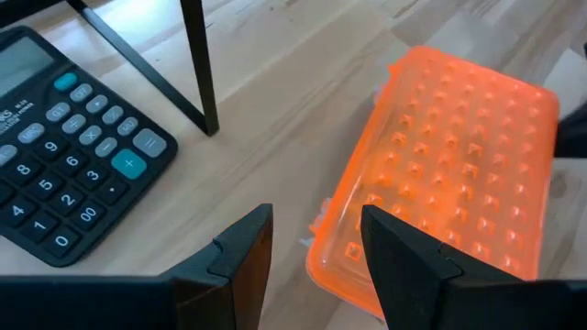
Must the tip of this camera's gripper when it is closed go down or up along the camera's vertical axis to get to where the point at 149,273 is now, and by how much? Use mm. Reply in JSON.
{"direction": "down", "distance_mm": 57}

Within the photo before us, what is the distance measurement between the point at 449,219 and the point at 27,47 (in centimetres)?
33.1

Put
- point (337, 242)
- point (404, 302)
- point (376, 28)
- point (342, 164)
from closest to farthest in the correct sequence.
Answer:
point (404, 302) < point (337, 242) < point (342, 164) < point (376, 28)

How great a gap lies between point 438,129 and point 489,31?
251 mm

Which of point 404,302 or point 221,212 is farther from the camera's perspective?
point 221,212

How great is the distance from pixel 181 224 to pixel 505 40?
16.89 inches

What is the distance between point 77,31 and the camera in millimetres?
275

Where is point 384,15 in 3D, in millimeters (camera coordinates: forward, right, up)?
(351, 106, 182)

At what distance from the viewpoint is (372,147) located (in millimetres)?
210

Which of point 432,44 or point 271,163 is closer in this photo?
point 271,163

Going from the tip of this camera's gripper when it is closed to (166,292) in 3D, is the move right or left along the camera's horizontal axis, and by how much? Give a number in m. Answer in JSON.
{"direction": "left", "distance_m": 0.025}

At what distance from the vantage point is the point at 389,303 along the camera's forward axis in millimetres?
84

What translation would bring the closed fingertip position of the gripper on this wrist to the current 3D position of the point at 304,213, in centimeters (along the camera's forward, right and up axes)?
(13.6, -0.2, -1.8)

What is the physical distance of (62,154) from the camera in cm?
21.2

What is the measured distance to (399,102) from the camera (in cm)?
22.4

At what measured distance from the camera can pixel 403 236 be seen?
0.260ft

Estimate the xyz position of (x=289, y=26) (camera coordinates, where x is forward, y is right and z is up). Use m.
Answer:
(0.320, -0.007, 0.153)

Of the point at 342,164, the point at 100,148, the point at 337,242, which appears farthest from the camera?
the point at 342,164

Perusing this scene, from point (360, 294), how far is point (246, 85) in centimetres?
20.5

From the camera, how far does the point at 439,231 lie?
191mm

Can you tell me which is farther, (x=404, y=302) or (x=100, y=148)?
(x=100, y=148)

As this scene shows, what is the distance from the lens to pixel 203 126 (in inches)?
10.14

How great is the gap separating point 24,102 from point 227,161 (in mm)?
151

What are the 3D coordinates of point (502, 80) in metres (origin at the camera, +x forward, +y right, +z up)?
(0.236, 0.166, 0.070)

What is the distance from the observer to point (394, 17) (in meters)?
0.352

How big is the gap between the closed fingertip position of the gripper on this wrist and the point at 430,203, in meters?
0.119

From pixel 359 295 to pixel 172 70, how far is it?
0.247 m
